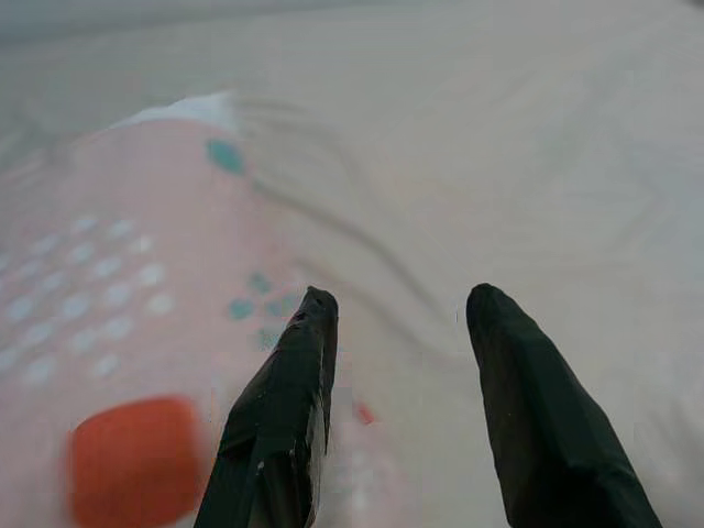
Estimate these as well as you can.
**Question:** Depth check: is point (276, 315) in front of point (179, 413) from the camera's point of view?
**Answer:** No

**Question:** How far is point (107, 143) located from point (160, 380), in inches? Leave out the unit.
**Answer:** 7.7

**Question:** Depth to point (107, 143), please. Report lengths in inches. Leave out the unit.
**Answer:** 12.6

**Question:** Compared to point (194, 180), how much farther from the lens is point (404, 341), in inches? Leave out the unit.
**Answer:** 2.9

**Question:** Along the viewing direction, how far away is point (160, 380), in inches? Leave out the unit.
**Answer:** 8.3

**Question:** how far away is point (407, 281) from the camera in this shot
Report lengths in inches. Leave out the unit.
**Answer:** 16.7

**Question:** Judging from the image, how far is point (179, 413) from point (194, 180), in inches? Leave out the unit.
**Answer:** 6.7

